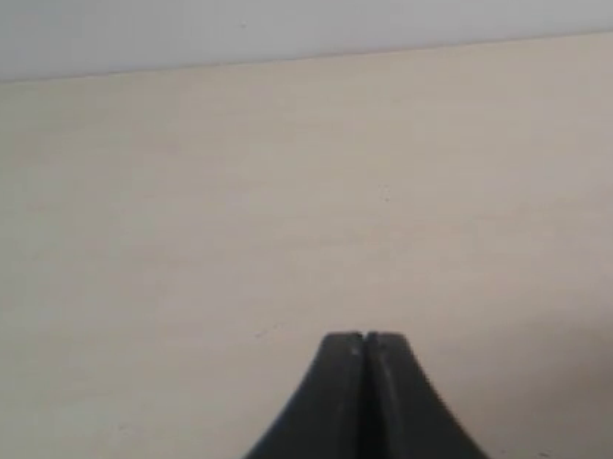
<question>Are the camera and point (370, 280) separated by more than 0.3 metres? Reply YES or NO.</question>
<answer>YES</answer>
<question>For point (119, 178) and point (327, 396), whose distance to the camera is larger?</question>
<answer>Point (119, 178) is farther.</answer>
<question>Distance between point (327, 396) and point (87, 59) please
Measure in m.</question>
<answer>roughly 0.630 metres</answer>
